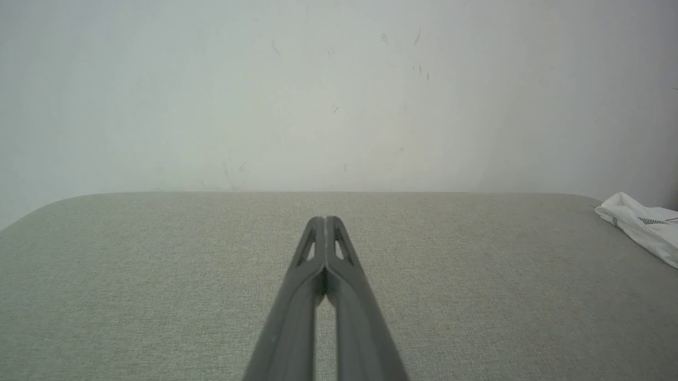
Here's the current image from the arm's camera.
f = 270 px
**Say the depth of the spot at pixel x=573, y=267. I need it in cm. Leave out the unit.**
30.9

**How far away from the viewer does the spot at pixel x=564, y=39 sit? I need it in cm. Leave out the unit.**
52.8

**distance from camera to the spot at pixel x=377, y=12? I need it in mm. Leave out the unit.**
469

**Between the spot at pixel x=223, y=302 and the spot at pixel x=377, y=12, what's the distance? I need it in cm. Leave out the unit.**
50.4

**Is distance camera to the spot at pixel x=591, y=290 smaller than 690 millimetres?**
yes

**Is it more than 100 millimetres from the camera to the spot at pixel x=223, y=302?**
yes

